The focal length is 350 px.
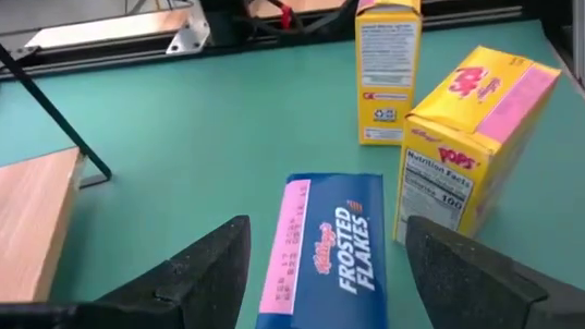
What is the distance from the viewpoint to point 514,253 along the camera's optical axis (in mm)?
229

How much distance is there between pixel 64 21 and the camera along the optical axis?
9.734 ft

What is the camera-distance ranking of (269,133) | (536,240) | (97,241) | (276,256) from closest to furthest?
(276,256)
(536,240)
(97,241)
(269,133)

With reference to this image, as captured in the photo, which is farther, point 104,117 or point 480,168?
point 104,117

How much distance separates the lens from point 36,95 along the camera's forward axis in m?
0.273

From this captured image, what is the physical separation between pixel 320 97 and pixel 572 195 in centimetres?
22.9

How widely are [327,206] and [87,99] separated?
1.395ft

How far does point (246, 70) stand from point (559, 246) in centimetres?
34.8

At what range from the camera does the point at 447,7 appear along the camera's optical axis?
430 millimetres

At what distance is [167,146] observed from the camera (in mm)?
361

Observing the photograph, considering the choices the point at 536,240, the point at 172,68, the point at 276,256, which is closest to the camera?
the point at 276,256

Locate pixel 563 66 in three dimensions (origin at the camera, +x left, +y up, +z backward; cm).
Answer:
(-26.5, 9.5, -33.8)

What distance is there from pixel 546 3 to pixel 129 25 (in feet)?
1.854

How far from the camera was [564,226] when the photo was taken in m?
0.234

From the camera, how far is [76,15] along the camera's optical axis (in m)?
2.997

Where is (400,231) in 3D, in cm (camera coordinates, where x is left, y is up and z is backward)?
(-7.2, -4.5, -23.5)

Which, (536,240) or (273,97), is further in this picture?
(273,97)

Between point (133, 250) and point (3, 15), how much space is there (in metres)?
4.183

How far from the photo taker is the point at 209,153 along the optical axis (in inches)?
13.49

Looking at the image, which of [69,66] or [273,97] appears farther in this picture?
[69,66]

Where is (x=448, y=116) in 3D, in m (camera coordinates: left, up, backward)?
(-0.070, 0.022, -0.157)

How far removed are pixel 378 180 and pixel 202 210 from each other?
193 mm

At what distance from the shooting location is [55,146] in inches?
15.56
